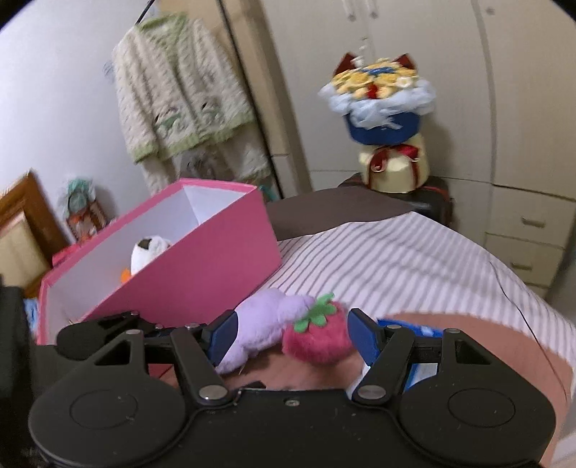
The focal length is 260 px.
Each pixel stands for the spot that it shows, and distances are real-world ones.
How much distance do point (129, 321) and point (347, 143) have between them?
0.899 meters

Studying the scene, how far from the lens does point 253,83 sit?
1.034m

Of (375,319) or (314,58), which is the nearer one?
(375,319)

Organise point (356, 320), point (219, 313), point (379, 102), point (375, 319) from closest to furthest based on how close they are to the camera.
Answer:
1. point (356, 320)
2. point (375, 319)
3. point (219, 313)
4. point (379, 102)

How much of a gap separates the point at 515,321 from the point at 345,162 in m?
0.857

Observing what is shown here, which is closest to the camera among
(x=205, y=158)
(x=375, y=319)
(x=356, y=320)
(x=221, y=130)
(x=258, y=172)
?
(x=356, y=320)

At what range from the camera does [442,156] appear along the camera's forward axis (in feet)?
2.355

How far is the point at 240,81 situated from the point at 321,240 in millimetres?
1038

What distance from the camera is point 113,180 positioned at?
4.270 ft

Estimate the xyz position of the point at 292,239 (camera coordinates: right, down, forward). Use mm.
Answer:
(1, -22, 384)

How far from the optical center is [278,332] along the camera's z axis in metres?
0.213

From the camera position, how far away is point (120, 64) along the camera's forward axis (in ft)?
2.266

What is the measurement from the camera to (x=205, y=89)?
0.958m

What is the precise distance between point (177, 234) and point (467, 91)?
2.733 ft

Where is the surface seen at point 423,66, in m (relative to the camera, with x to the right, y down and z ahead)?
(0.384, -0.548, 0.569)

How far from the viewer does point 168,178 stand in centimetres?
103.7

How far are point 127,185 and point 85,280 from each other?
1.343m

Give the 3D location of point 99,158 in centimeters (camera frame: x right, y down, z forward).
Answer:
(-111.9, -56.4, 119.7)

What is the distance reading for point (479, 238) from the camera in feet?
2.616

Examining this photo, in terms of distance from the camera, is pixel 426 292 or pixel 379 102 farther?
pixel 379 102

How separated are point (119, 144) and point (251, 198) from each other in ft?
4.956

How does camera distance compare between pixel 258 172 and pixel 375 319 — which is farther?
pixel 258 172

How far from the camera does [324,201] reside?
478 millimetres
